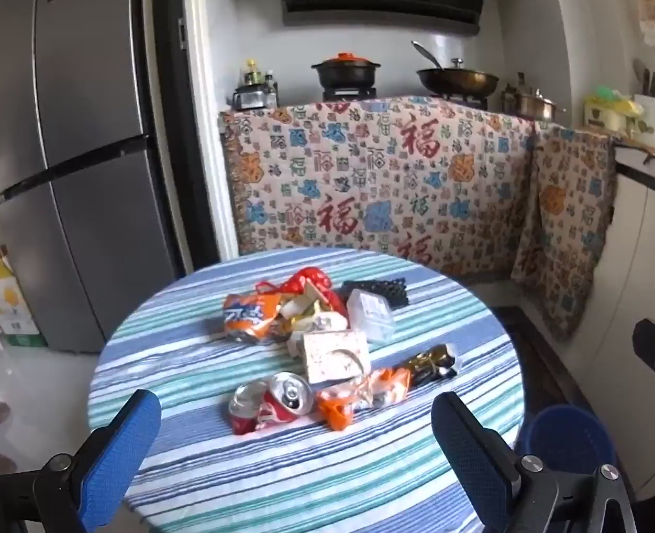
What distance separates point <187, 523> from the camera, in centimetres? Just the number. 21.0
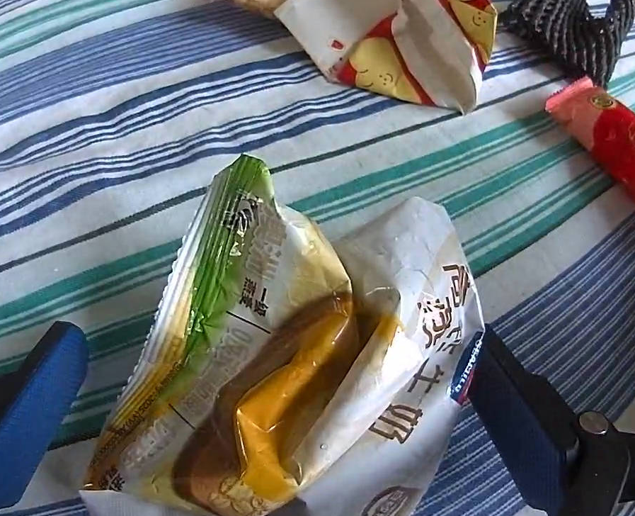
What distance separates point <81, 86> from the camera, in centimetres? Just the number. 15.8
